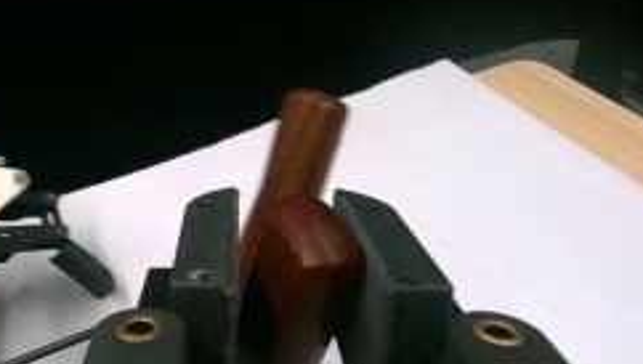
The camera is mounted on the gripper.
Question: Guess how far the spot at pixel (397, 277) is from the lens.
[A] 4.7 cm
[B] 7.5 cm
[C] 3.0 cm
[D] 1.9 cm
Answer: [B] 7.5 cm

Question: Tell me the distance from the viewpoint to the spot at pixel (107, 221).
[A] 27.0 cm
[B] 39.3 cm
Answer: [B] 39.3 cm

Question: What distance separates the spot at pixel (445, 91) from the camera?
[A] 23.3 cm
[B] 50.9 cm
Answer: [B] 50.9 cm

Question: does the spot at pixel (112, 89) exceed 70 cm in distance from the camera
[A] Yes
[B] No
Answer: [A] Yes

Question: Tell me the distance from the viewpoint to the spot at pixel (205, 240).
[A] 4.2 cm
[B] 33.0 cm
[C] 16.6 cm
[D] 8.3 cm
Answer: [D] 8.3 cm

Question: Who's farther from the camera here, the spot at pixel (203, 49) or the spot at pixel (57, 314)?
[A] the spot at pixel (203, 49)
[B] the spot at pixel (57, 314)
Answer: [A] the spot at pixel (203, 49)

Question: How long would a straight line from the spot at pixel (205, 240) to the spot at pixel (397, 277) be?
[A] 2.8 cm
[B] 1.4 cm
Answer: [A] 2.8 cm

